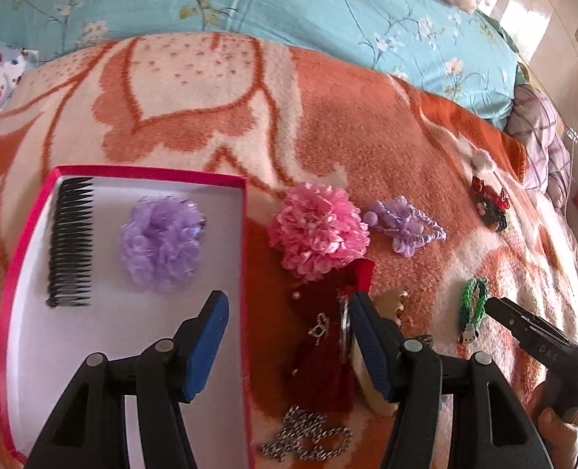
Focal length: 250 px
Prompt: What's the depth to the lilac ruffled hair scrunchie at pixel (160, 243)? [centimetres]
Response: 17.6 centimetres

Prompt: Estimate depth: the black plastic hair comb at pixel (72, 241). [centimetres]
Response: 16.5 centimetres

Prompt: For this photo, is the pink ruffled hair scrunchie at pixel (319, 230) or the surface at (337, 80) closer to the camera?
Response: the pink ruffled hair scrunchie at pixel (319, 230)

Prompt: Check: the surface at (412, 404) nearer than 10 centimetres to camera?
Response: yes

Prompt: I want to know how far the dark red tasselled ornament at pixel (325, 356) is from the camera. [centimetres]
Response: 17.3 centimetres

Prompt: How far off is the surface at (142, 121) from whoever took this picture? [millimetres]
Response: 250 millimetres

